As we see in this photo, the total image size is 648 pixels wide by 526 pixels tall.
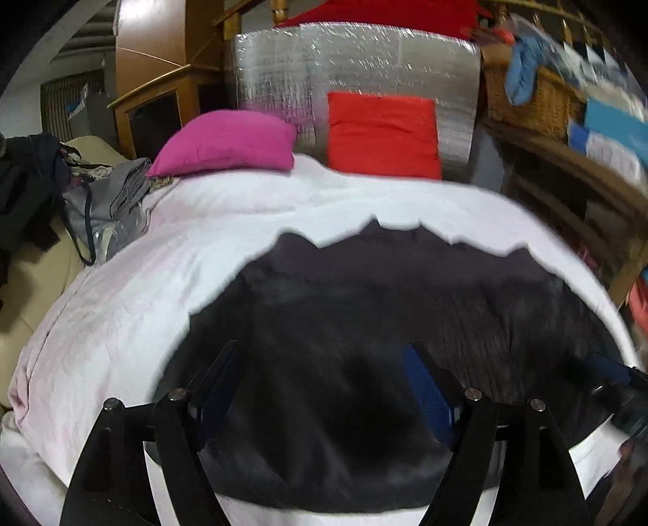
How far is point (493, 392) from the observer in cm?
14.6

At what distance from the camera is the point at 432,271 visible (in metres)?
0.278

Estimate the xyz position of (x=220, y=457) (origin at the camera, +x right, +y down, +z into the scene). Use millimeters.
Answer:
(-75, 133, 132)

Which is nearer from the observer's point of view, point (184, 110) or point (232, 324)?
point (232, 324)

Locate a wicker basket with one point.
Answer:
(534, 101)

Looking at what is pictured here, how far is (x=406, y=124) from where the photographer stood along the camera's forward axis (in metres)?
0.724

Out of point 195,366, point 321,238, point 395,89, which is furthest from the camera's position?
point 395,89

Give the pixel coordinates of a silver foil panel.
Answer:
[357, 60]

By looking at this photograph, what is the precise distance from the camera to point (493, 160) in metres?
0.839

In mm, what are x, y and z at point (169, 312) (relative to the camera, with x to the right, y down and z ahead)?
(-225, 56, 305)

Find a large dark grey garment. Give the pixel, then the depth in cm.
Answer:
(405,291), 25.0 cm

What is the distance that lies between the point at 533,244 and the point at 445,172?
624 mm

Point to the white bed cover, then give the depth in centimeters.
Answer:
(161, 251), 43.4 centimeters

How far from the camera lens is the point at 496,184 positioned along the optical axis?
92.2cm

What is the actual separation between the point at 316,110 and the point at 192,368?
3.186 feet

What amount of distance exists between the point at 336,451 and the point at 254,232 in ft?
1.325

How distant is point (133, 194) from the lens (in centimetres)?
47.0

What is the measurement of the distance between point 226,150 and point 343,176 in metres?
0.322

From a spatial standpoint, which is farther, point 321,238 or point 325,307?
point 321,238

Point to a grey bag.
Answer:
[105,202]

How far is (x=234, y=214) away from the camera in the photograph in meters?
0.557

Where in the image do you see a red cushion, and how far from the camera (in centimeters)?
[383,134], 73.4 centimeters

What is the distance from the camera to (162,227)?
1.803 ft
